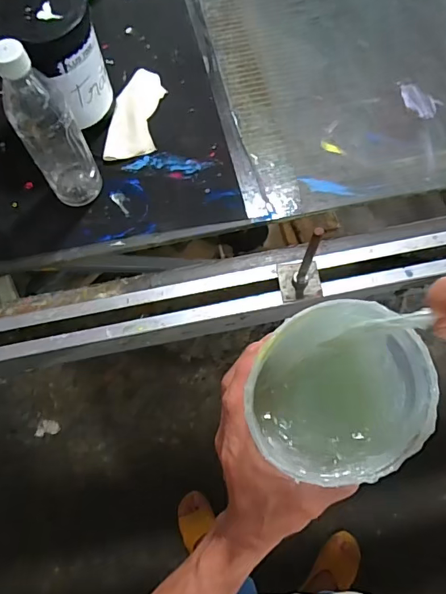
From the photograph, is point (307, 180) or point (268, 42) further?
point (268, 42)

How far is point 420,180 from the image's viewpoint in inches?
22.09

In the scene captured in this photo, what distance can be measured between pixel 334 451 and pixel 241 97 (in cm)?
48.7

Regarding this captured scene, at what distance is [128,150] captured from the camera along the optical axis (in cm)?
56.9

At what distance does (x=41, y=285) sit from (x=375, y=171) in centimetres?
83.1

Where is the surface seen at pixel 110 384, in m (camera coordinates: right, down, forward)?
(-0.310, 0.240, 1.211)

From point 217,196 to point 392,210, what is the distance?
0.986 meters

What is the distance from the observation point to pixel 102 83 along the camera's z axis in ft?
1.771

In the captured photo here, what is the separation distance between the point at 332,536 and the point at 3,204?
1027mm

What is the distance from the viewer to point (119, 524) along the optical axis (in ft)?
3.781

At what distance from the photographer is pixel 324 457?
29.4 cm

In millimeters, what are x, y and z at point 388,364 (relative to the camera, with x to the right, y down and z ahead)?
(114, 46, 311)

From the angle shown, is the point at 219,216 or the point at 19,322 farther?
the point at 219,216

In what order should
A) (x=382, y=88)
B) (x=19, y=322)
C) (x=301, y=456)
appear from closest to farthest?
(x=301, y=456)
(x=19, y=322)
(x=382, y=88)

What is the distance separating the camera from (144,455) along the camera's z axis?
3.944ft

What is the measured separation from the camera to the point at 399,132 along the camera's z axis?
0.584m

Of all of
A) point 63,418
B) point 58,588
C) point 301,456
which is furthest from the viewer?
point 63,418

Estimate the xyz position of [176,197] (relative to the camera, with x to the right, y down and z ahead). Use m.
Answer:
(-0.058, -0.124, 0.551)

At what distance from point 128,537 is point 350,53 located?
1178 millimetres

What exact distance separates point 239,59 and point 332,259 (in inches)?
13.29

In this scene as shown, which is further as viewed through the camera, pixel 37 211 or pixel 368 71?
pixel 368 71

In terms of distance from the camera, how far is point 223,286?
1.612 feet

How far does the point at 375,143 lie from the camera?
0.579 meters
